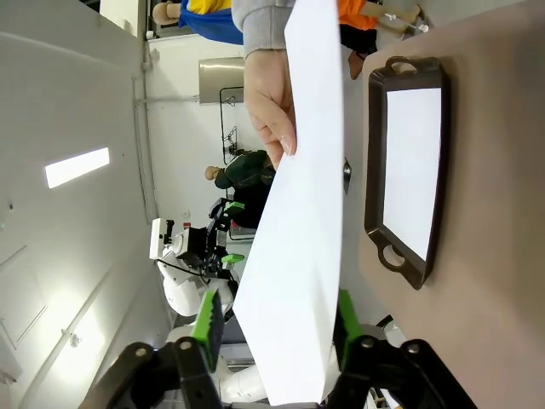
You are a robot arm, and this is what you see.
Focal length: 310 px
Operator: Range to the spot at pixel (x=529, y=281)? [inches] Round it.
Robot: 10
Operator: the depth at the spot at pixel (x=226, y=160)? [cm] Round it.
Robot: 427
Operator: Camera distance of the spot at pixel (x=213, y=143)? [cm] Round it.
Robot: 421
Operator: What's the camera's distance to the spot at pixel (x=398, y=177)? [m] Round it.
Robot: 0.59
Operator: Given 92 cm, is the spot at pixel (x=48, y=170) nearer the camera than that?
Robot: No.
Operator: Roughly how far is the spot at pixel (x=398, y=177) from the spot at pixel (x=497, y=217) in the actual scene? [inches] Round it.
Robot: 11
